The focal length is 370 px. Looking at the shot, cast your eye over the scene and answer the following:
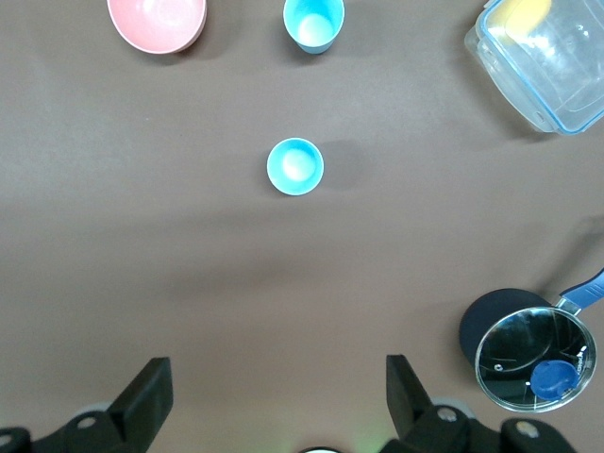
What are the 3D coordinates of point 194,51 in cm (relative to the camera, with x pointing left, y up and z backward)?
(16.5, 26.7, -54.8)

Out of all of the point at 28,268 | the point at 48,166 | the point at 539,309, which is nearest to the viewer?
the point at 539,309

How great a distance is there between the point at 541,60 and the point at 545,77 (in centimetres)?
2.3

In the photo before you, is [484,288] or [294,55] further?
[484,288]

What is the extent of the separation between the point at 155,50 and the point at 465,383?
2.403 ft

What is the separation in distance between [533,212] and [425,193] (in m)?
0.17

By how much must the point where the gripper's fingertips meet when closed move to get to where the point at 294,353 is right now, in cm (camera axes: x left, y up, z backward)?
(0.6, -16.1, -47.9)

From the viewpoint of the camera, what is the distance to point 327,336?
0.63 meters

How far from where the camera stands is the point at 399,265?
0.60m

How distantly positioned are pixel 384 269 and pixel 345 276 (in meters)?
0.06

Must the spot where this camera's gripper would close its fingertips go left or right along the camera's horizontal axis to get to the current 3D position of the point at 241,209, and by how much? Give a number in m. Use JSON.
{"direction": "left", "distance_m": 0.092}

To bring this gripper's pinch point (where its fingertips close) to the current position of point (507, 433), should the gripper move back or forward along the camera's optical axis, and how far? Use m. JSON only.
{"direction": "back", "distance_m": 0.068}

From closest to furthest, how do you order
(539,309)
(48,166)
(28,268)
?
1. (539,309)
2. (48,166)
3. (28,268)

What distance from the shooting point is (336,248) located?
1.968 ft

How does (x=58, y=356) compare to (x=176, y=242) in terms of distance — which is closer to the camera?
(x=176, y=242)

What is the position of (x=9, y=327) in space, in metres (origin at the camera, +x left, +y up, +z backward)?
(0.540, -0.182, -0.663)

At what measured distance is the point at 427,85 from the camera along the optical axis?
0.54m

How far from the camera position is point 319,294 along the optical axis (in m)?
0.62

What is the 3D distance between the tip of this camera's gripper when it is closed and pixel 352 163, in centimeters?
44.6

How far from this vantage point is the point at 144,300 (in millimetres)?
639

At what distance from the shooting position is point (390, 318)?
61.9cm

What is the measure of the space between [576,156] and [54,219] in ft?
2.77

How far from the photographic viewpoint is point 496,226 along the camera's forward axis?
1.892 ft

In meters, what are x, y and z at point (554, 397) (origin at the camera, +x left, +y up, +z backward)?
(-0.365, -0.248, -0.528)

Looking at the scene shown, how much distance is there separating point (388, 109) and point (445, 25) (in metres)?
0.14

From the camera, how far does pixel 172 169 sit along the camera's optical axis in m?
0.59
